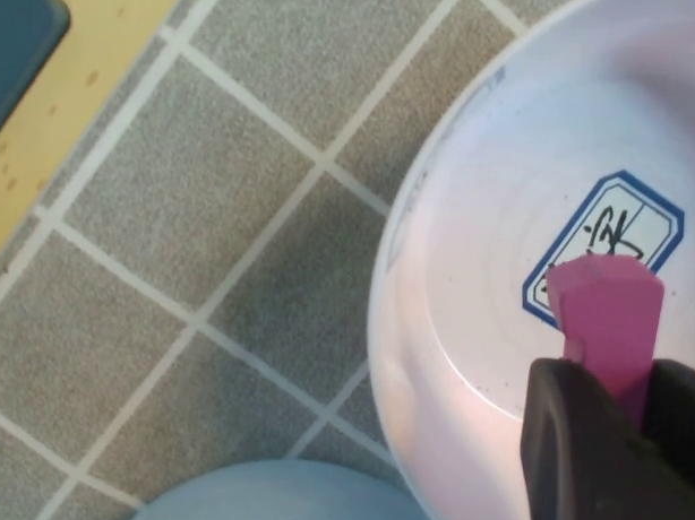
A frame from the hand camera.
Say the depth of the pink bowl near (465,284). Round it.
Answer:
6 inches
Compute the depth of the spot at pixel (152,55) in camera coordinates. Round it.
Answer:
6 inches
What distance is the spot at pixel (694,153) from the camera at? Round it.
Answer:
6 inches
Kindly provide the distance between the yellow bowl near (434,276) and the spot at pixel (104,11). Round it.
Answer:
No yellow bowl in this image
